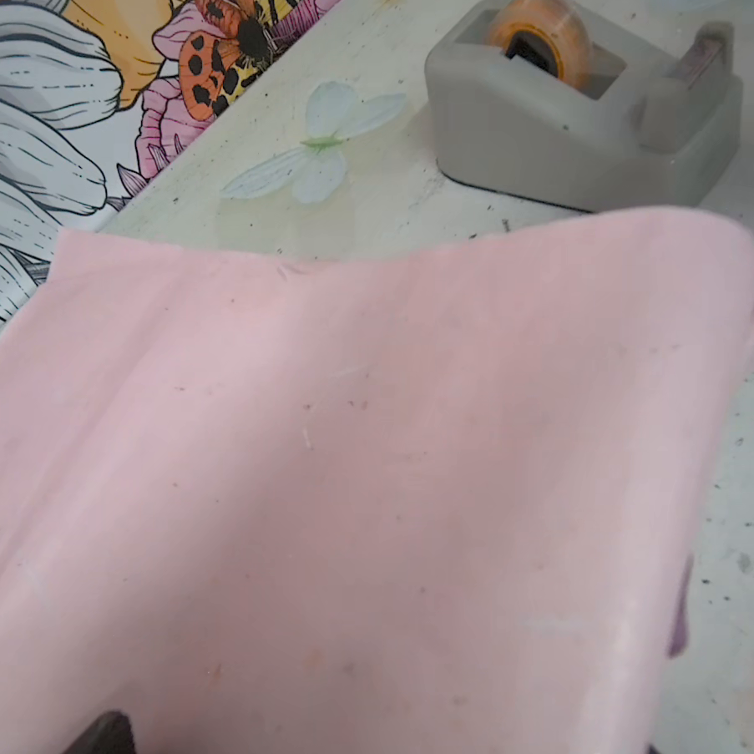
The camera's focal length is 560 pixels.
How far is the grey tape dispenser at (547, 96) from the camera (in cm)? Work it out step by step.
Actual span ~ 12.2 cm
Edges: (425, 73), (739, 133)
Span in the image = sqrt((739 - 425)**2 + (133 - 73)**2) = 320 px
Distance from the camera = focal length * actual span / span in the image = 560 * 12.2 / 320 = 21.4 cm
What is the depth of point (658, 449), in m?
0.077
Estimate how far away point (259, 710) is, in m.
0.090
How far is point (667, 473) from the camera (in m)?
0.075
